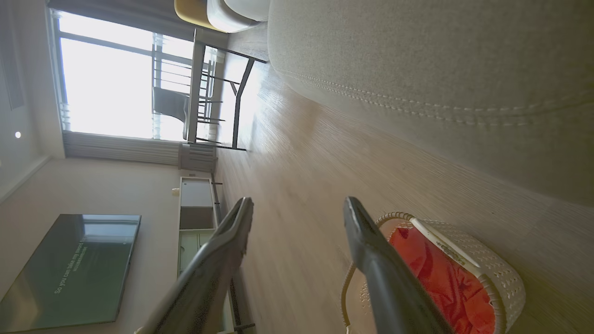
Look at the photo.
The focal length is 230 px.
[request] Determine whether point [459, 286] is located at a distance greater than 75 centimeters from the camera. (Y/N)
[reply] N
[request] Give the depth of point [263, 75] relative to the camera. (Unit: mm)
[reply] ~1645 millimeters
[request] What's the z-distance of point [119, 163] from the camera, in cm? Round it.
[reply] ~346 centimeters
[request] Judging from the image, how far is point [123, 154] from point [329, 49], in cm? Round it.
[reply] ~414 centimeters
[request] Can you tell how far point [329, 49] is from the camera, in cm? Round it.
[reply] ~24 centimeters
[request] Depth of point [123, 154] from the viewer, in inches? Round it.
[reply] ~135 inches
